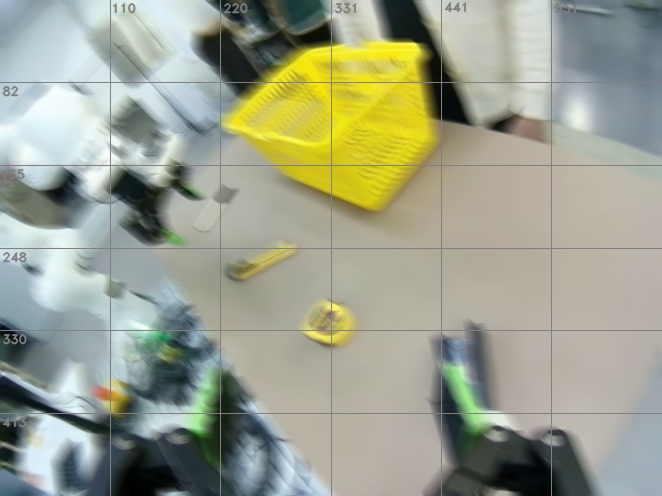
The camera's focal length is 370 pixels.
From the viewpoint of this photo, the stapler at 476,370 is thirty-eight centimetres away.
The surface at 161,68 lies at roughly three hundred sixty centimetres from the camera.
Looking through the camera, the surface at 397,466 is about thirty-eight centimetres away.
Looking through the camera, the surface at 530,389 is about thirty-six centimetres away.
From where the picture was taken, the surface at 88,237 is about four hundred centimetres away.
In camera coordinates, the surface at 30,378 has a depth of two hundred seventy-seven centimetres.
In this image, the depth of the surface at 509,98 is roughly sixty-five centimetres.
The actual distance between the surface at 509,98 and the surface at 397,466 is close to sixty-eight centimetres.
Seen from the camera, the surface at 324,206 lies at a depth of seventy centimetres.
